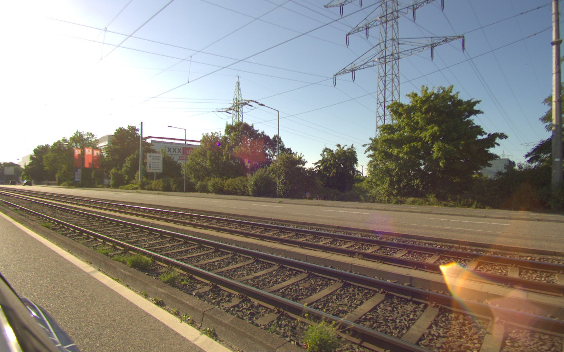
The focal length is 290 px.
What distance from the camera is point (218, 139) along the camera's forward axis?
49.7 m

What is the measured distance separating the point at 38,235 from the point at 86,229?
5.86 ft

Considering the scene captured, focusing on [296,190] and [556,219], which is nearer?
[556,219]

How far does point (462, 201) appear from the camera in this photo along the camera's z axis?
1821 cm

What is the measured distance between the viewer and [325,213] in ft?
51.2

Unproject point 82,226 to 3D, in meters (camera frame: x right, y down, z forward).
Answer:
(-6.99, 1.79, 10.50)

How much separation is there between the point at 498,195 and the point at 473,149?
3.68m

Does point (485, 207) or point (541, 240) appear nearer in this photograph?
point (541, 240)

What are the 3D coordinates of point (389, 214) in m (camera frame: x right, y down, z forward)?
(5.84, 2.02, 15.22)

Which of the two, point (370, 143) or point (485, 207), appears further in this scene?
point (370, 143)

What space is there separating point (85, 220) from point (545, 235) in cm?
1629

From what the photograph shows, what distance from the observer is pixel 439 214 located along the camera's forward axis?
53.1 ft

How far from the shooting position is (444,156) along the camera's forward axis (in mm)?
17260

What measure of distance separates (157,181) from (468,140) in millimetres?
41459

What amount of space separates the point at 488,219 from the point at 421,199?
5994 millimetres

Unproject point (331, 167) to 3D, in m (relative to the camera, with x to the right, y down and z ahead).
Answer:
(6.42, -0.86, 34.76)

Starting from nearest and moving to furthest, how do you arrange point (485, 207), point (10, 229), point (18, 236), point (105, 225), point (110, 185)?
point (18, 236) < point (10, 229) < point (105, 225) < point (485, 207) < point (110, 185)

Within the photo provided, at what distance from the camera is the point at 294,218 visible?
12.7 m

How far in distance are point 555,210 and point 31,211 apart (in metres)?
28.1

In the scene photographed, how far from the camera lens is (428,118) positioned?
59.0ft

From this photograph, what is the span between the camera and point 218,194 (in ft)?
115

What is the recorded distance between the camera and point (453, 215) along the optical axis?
15.8 metres

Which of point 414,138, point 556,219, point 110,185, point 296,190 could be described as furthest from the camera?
point 110,185
